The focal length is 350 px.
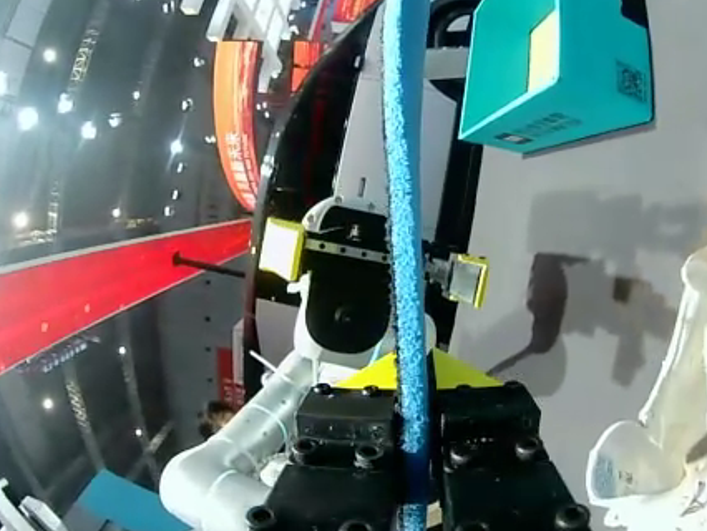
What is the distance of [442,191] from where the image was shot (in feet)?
8.33

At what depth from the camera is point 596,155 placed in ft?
1.23

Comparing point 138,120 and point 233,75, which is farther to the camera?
point 233,75

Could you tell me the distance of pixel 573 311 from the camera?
41.2 cm

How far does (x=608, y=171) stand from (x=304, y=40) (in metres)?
6.69

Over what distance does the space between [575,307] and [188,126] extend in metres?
6.64

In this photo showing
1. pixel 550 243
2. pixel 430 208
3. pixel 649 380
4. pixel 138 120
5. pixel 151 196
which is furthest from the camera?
pixel 151 196

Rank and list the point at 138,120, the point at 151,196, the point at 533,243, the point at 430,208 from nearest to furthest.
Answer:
1. the point at 533,243
2. the point at 430,208
3. the point at 138,120
4. the point at 151,196

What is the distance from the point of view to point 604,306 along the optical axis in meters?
0.35

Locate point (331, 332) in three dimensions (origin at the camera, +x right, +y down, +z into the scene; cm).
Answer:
(-1.8, 5.3, 27.4)

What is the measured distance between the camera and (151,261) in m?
5.54

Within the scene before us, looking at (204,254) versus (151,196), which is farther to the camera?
(204,254)

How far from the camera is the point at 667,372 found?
6.14 inches

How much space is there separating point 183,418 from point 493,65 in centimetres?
749.4

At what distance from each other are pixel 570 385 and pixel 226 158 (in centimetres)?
646.6

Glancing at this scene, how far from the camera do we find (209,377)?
614.4 centimetres

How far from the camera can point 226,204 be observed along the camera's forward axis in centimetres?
616.4

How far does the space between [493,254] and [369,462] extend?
2.426 ft

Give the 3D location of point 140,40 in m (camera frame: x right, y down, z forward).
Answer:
(-3.559, -3.252, 3.922)

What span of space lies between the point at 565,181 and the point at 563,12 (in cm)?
28.2

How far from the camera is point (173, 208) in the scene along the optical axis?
5807mm

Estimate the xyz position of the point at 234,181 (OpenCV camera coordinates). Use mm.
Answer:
(-2202, -1453, 6049)

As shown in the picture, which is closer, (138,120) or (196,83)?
(138,120)
